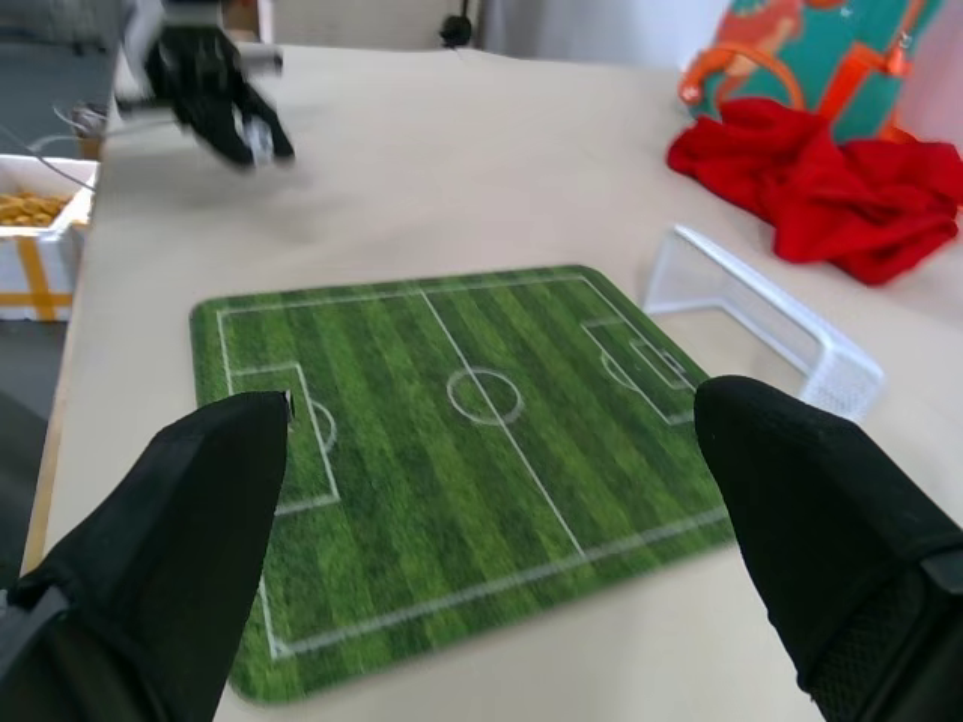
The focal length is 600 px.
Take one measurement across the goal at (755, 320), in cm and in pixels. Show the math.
Actual span ≈ 13.0 cm
Endpoints: (654, 262), (879, 391)
Apparent span = √((879 - 654)² + (391 - 262)²) = 259 px
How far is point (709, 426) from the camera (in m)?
0.093
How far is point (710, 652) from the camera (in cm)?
18.6
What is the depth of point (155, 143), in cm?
44.3
